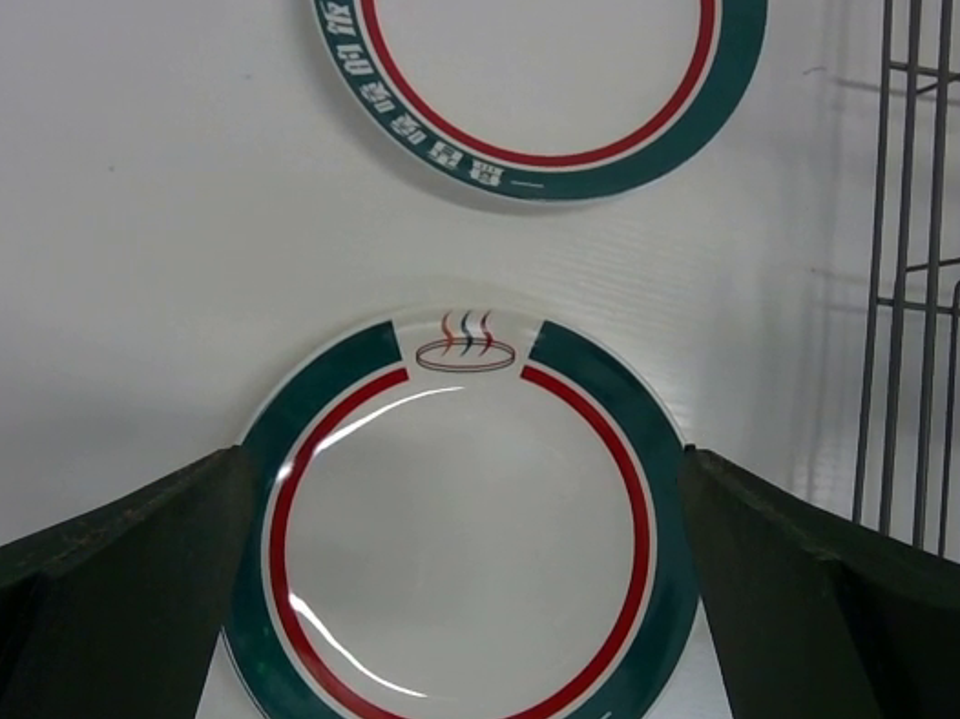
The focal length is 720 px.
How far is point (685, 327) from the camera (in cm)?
31.9
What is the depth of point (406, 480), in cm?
29.6
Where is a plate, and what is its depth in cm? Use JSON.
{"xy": [550, 70], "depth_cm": 31.3}
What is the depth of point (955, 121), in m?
0.343
